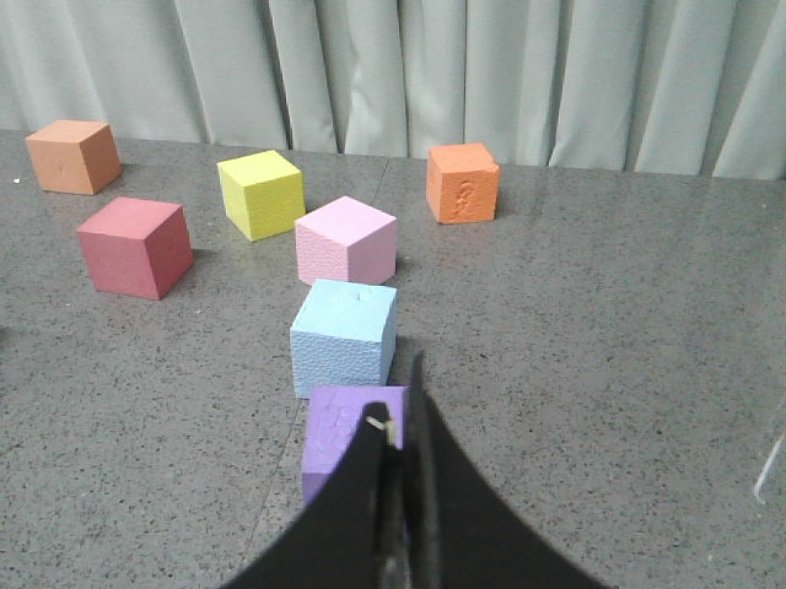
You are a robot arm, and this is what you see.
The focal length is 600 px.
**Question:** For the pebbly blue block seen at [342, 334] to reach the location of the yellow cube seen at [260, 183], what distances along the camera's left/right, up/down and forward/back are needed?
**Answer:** 8.8 cm left, 12.4 cm up and 17.6 cm forward.

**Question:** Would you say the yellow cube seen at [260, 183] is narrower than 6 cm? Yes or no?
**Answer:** No.

